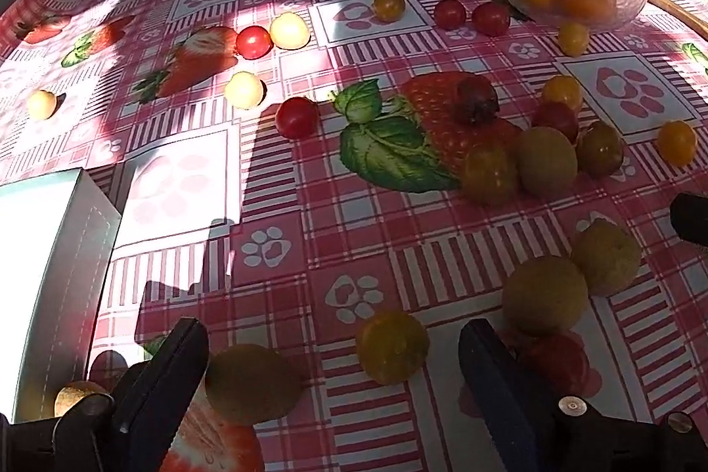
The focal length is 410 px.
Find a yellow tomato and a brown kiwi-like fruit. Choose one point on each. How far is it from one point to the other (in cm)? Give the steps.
Yellow tomato: pixel (391, 346), depth ≈ 10.9 cm
Brown kiwi-like fruit: pixel (252, 385), depth ≈ 10.7 cm
Difference in the image plane ≈ 4.1 cm
Depth difference = 10.9 - 10.7 = 0.2 cm
Total distance = √(difference in the image plane² + depth difference²) = √(4.1² + 0.2²) = 4.1 cm
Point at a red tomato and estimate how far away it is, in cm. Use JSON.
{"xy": [557, 362], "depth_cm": 9.5}
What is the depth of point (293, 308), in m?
0.14
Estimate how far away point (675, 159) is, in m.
0.14
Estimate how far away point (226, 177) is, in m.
0.18
